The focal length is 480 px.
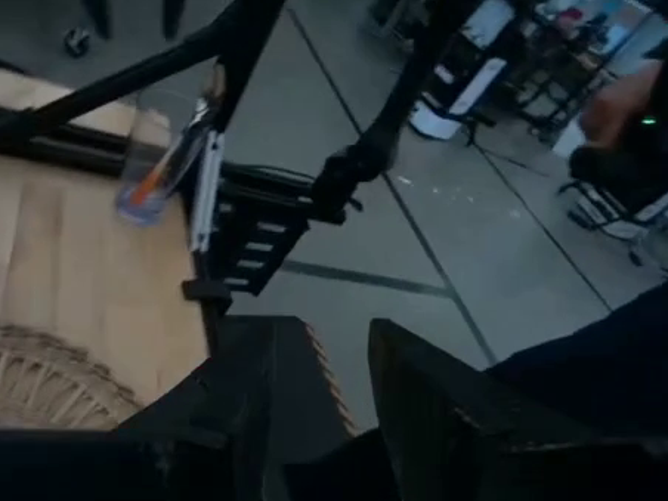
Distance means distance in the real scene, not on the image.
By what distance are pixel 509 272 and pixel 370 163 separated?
9.070 ft

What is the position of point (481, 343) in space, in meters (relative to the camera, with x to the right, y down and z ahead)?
(0.745, 0.478, 2.518)

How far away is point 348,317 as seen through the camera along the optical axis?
209.9 centimetres

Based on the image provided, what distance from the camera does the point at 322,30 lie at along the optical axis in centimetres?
503.0

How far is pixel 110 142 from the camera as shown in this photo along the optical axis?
626mm

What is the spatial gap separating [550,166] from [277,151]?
3619mm

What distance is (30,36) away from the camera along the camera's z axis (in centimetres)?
224.1

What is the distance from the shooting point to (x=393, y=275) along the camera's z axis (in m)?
2.525

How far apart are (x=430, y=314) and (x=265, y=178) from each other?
6.053 ft

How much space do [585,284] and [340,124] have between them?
2.234m

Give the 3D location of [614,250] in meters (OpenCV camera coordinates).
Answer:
(2.641, 0.004, 4.791)

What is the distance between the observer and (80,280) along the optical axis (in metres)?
0.478

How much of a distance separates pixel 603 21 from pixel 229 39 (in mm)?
4999

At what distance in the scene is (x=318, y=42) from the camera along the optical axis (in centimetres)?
467.8

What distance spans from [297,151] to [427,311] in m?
1.240

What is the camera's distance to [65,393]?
389 mm

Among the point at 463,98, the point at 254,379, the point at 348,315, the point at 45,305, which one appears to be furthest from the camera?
the point at 463,98

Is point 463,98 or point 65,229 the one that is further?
point 463,98

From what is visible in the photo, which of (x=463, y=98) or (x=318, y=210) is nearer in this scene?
(x=318, y=210)

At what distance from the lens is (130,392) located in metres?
0.422

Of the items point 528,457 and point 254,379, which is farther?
point 254,379

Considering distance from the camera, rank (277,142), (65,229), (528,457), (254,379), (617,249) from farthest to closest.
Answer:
(617,249)
(277,142)
(65,229)
(254,379)
(528,457)

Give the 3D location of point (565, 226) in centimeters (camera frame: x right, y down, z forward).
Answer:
(207.2, -21.0, 452.9)
